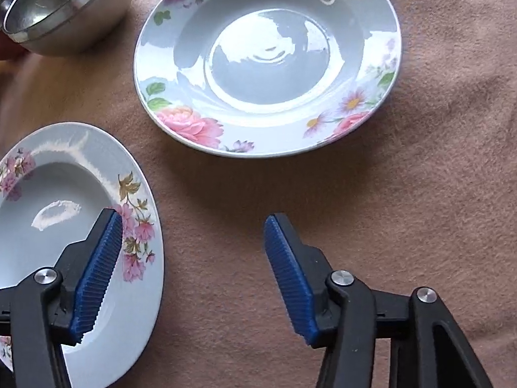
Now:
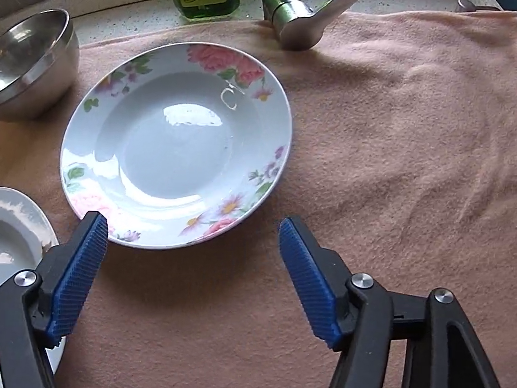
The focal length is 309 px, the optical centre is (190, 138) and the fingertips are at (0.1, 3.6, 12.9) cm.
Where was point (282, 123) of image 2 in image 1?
[386, 17]
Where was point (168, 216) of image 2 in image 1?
[282, 121]
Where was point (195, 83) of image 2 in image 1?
out of view
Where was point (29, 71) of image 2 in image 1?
out of view
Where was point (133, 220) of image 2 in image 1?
[241, 130]
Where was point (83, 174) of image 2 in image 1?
[164, 88]
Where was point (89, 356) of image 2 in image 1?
[187, 313]
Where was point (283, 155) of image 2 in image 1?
[396, 46]
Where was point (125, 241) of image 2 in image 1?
[236, 153]
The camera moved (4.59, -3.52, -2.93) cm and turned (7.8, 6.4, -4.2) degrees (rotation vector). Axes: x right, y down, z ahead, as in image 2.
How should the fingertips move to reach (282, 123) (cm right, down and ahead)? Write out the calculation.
Same point in image 1: (386, 17)
Lens distortion: too large to triangulate
Estimated depth ≈ 20.3 cm
Right of the camera ≈ 6.2 cm
Down from the camera ≈ -1.0 cm
Offset = (right, down, depth) − fingertips = (6.2, -1.0, 20.3) − (0.1, 3.6, 12.9) = (6.1, -4.6, 7.4) cm
Between the fingers? no
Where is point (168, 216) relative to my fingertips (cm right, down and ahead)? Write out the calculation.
Same point in image 1: (282, 121)
Lens distortion: small
Corrected for the turn = (282, 121) rotated by (-7.8, -6.4, 4.2) degrees = (245, 168)
Parallax in x = 245 − 168 = 77 px
Pixels from centre = 245 − 190 = 55 px
Depth = (focal length × move right − pixels from centre × move ahead) / parallax = (309 × 4.59 − 55 × (-2.93)) / 77 = (1418.31 − (-161.15)) / 77 = 1579.46 / 77 = 20.5 cm
Right of the camera = (x − centre x) × depth / focal length = (168 − 190) × 20.5 / 309 = -1.5 cm
Down from the camera = (y − centre y) × depth / focal length = (216 − 138) × 20.5 / 309 = 5.2 cm
Offset = (right, down, depth) − fingertips = (-1.5, 5.2, 20.5) − (0.1, 3.6, 12.9) = (-1.6, 1.6, 7.6) cm
Between the fingers? no
